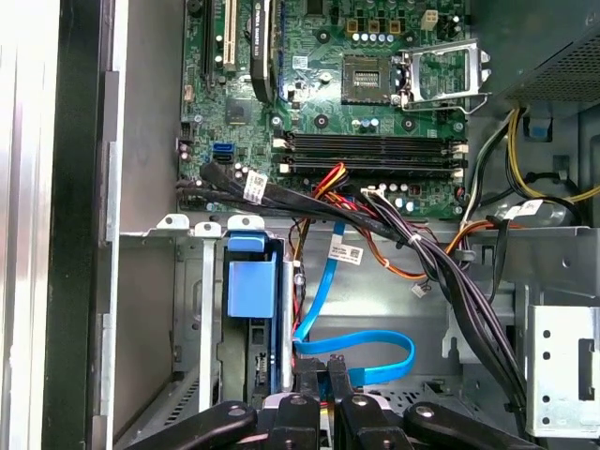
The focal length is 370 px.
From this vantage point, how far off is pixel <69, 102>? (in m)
about 0.158 metres
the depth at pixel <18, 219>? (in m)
about 0.330 metres
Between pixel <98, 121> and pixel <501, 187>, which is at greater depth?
pixel <501, 187>
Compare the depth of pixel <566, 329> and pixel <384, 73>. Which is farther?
pixel <384, 73>
